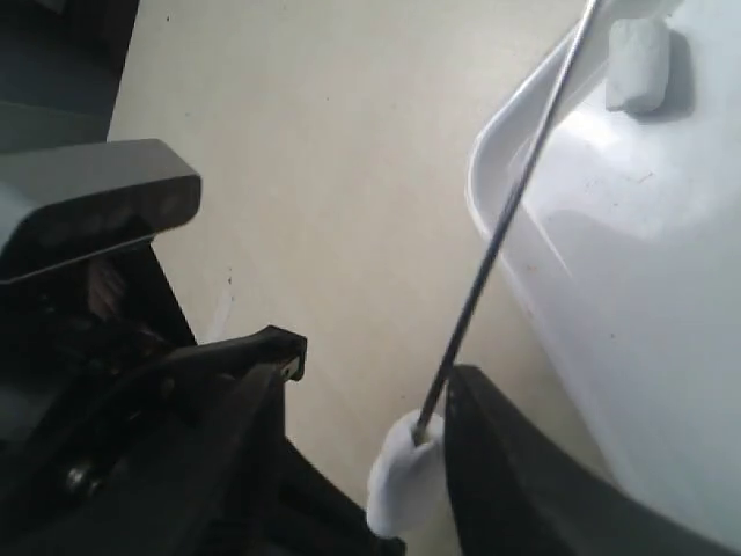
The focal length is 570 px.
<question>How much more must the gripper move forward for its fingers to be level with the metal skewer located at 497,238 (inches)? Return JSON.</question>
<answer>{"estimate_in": 4.2}</answer>
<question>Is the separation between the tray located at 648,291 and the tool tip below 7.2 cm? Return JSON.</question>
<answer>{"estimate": false}</answer>
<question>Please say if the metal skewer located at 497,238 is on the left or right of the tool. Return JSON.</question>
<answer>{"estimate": "right"}</answer>
